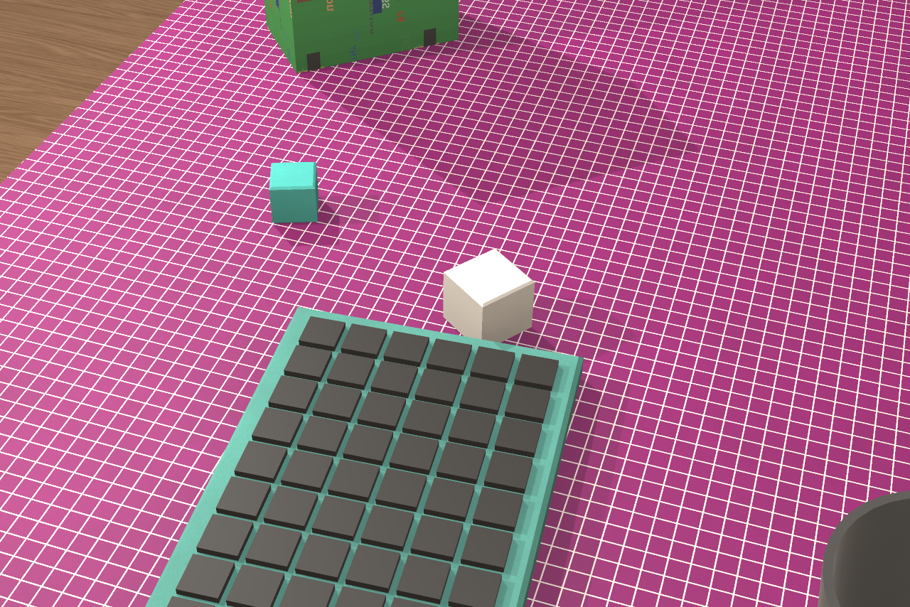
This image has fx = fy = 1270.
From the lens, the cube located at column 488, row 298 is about twenty-two inches away.
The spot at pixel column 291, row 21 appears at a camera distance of twenty-eight inches.
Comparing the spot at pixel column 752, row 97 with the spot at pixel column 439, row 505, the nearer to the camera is the spot at pixel column 439, row 505.
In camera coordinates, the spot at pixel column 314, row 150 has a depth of twenty-seven inches.
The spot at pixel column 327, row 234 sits twenty-five inches from the camera.
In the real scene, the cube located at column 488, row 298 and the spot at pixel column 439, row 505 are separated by four inches, point to point.
